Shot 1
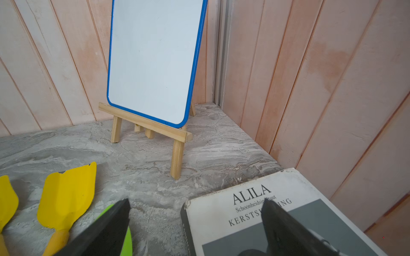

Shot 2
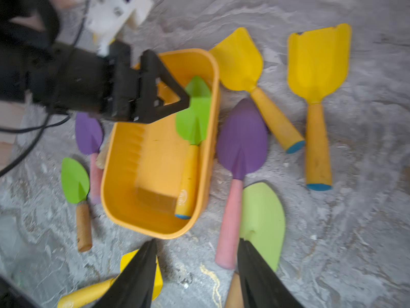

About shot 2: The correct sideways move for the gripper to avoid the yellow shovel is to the left.
